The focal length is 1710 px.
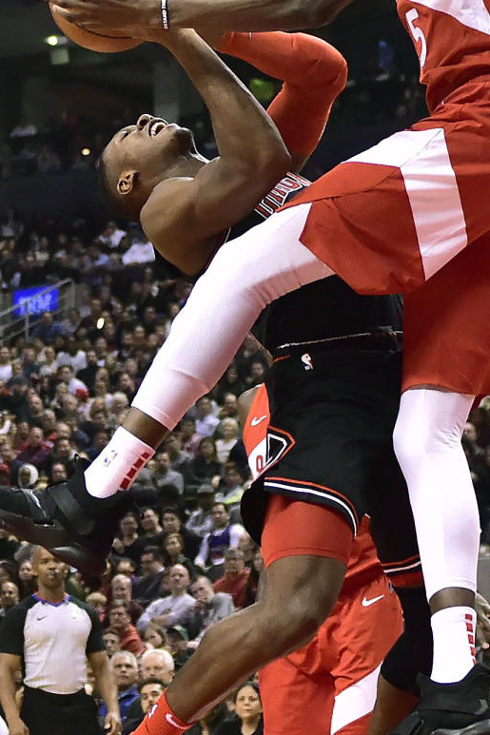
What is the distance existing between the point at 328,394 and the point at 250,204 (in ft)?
1.77

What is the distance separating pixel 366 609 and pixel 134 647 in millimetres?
7060

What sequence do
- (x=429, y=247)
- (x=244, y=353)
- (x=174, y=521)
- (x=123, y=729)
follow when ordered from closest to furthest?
1. (x=429, y=247)
2. (x=123, y=729)
3. (x=174, y=521)
4. (x=244, y=353)

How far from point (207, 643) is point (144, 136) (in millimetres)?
1465

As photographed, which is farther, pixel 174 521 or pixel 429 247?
pixel 174 521

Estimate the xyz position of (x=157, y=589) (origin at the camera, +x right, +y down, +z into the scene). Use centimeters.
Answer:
(-69, 177, 1378)

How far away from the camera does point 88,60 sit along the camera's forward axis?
3155 cm

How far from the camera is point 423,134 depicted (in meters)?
4.00

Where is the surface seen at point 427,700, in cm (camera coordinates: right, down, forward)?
(42, 76, 394)

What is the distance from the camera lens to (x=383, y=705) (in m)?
4.56

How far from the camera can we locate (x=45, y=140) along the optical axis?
30646 mm

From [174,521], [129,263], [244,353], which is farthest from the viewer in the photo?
[129,263]

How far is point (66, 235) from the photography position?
27.0 metres

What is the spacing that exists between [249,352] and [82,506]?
15712mm

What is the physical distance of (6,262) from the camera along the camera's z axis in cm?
2667

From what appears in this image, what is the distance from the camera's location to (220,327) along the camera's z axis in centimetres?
411

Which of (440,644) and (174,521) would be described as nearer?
(440,644)

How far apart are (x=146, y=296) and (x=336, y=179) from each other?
61.9 ft

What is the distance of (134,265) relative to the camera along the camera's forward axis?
2439cm

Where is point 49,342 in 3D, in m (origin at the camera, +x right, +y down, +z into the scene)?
(-2.59, -0.33, 22.96)

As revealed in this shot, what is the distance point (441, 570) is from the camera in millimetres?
4045

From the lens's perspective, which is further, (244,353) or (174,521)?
(244,353)

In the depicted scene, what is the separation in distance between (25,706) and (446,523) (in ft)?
19.2
